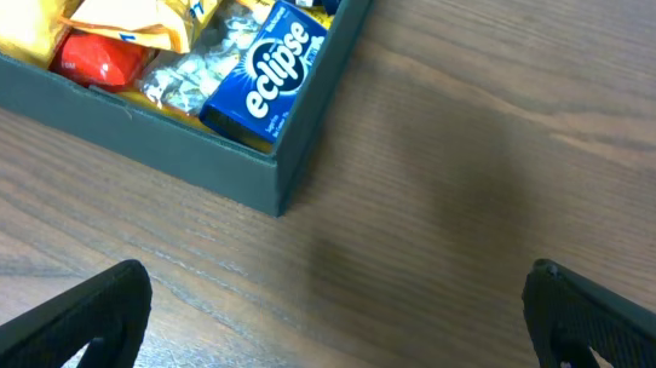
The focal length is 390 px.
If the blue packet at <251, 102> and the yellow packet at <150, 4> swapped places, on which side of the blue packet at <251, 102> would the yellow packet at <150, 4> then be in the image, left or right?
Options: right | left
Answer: right
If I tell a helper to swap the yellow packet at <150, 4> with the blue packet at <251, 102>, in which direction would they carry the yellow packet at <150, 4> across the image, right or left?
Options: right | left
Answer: right
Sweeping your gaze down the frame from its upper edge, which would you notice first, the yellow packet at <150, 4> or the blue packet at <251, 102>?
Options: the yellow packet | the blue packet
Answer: the yellow packet
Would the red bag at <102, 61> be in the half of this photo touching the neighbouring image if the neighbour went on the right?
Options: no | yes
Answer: no
